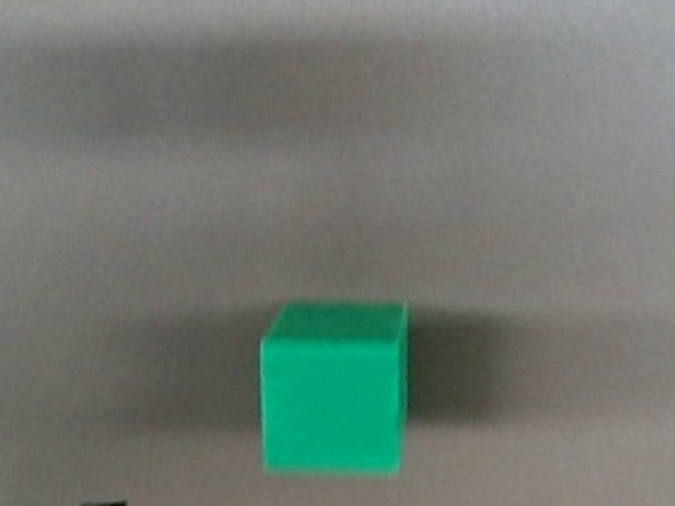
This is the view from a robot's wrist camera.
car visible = no
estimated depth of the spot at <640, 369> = 26.3 cm
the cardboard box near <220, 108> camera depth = cardboard box not found
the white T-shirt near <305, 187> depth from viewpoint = not in view
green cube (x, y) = <333, 389>
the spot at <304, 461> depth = 24.2 cm
